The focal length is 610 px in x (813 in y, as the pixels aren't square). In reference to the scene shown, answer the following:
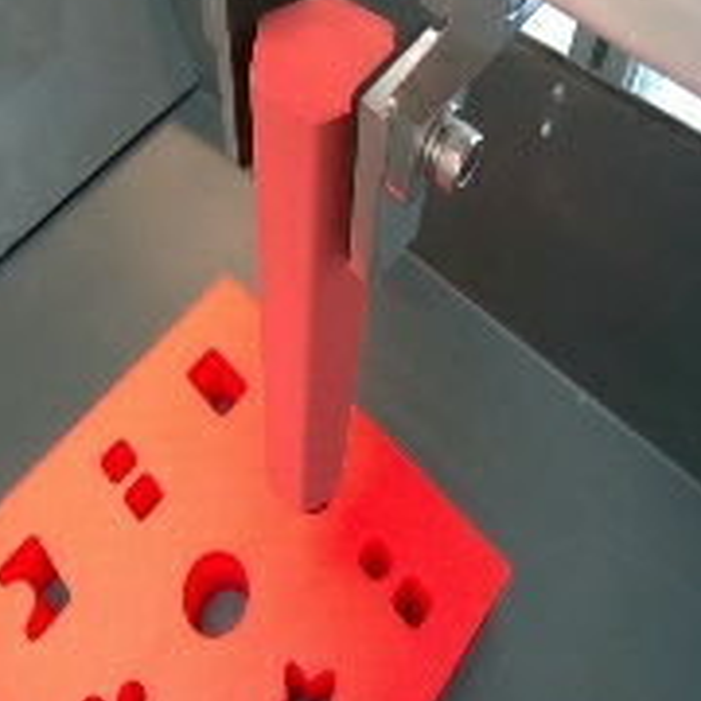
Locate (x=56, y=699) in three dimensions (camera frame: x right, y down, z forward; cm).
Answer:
(-14.8, 13.2, 29.6)

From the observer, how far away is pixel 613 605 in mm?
384

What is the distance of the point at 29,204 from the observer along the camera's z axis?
1.586ft

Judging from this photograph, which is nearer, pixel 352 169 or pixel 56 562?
pixel 352 169

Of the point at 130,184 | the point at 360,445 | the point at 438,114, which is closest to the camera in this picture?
the point at 438,114

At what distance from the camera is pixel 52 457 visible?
0.35 m

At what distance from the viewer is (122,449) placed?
36.2 centimetres

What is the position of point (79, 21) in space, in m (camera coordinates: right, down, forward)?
(-0.240, -0.220, 0.506)

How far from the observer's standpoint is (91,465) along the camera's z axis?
1.149 feet

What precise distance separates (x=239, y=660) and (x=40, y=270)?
305mm

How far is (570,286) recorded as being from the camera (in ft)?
1.33

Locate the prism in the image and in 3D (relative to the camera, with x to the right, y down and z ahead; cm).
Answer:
[313, 247], at (-0.9, -1.8, 13.7)

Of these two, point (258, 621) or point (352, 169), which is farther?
point (258, 621)

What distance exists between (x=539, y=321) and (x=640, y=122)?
139 millimetres

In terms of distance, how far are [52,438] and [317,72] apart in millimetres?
363

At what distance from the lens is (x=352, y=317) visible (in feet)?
0.55

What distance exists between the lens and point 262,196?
139mm

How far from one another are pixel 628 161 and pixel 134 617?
1.048 feet
